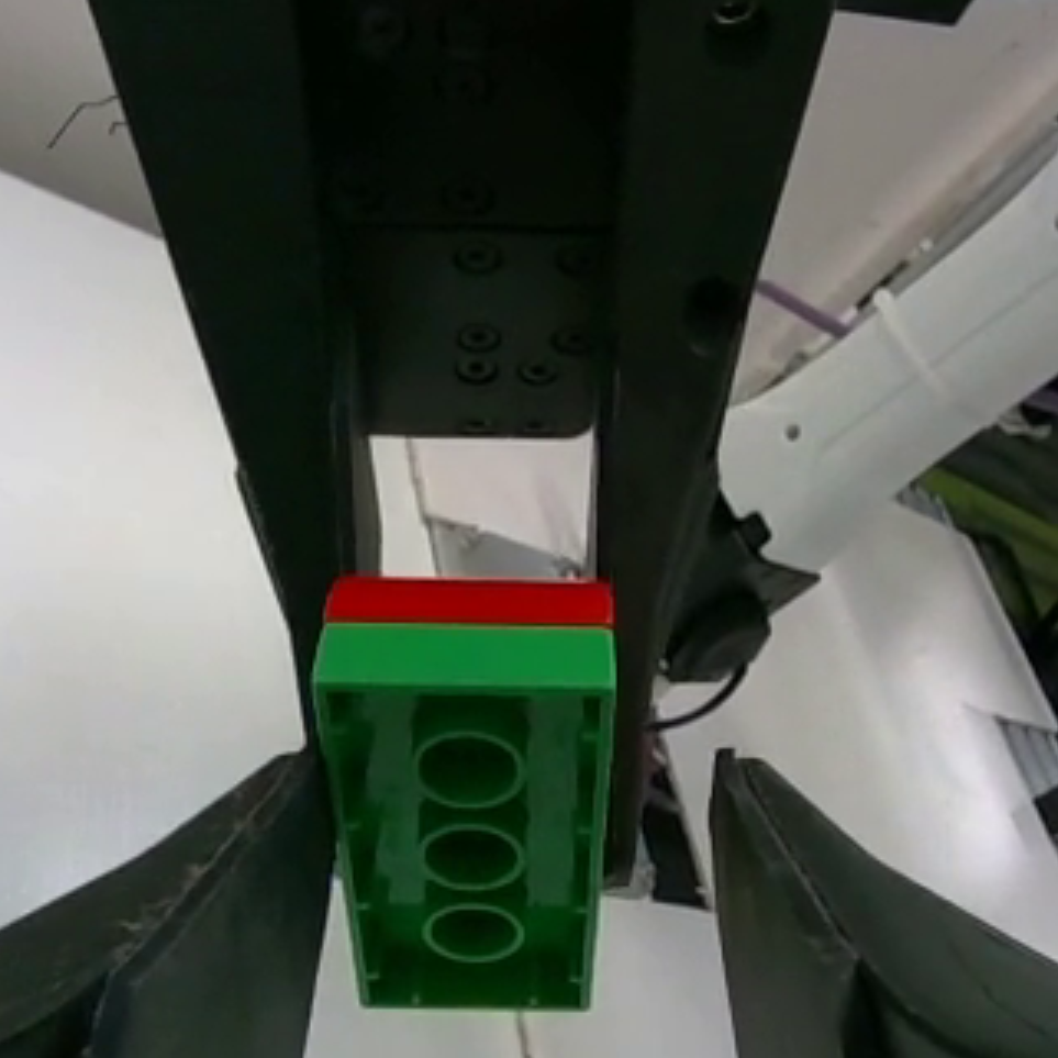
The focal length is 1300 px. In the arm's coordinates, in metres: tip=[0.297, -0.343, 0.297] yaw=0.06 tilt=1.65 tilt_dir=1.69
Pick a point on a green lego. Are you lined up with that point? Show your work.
Green lego: pixel (466, 730)
Going straight down, the gripper lands at: (462, 837)
Error right in the picture ~ -0.011 m
Error up in the picture ~ -0.003 m
Picture right, in the arm's axes = (cos(yaw), sin(yaw)) = (cos(0.06), sin(0.06)) = (0.998, 0.060)
Picture up, in the arm's axes = (-sin(yaw), cos(yaw)) = (-0.060, 0.998)
Move = error right * picture right + error up * picture up = -0.011 * (0.998, 0.060) + (-0.003) * (-0.060, 0.998) = (-0.011, -0.004) m
Goal = tip + move = (0.297, -0.343) + (-0.011, -0.004) = (0.286, -0.347) m
Length of the move = sqrt((-0.011)**2 + (-0.004)**2) = 0.012 m
Lined up (within 0.02 m)? 0.012 < 0.02, so yes
